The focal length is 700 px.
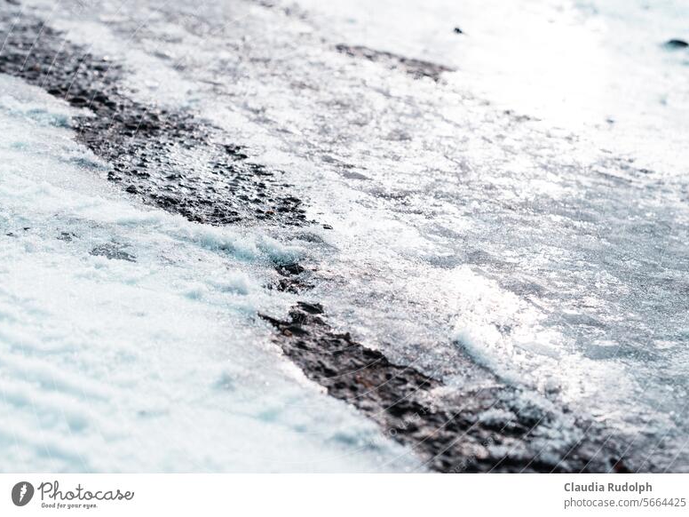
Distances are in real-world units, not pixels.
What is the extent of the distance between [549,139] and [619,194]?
736 millimetres

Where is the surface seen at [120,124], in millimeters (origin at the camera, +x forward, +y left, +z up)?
(4126, 1320, 787)

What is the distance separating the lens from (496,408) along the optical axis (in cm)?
233

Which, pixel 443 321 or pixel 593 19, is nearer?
pixel 443 321

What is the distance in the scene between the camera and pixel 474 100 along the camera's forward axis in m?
4.96

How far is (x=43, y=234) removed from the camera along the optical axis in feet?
9.89

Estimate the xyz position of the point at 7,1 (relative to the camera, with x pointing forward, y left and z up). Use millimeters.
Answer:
(6167, 2964, 2261)

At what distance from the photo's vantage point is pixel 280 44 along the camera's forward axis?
5.69m

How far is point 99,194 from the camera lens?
11.0 ft

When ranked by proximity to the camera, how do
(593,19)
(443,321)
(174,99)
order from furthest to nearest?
(593,19), (174,99), (443,321)

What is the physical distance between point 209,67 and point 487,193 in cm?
246

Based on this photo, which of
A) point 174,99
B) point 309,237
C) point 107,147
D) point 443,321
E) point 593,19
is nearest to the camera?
point 443,321

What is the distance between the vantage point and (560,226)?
11.5ft

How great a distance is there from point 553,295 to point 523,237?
49 centimetres

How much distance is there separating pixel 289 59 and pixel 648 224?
9.81ft

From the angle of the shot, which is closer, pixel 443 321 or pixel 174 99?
pixel 443 321

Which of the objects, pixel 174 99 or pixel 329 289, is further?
pixel 174 99

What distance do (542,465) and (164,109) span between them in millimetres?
3229

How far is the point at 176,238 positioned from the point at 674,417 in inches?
82.3

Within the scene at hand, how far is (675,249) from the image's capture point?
3431mm

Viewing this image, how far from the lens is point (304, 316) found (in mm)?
2677

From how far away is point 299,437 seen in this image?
2.18 metres

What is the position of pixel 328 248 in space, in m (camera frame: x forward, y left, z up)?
(3.13, 0.07, 0.05)
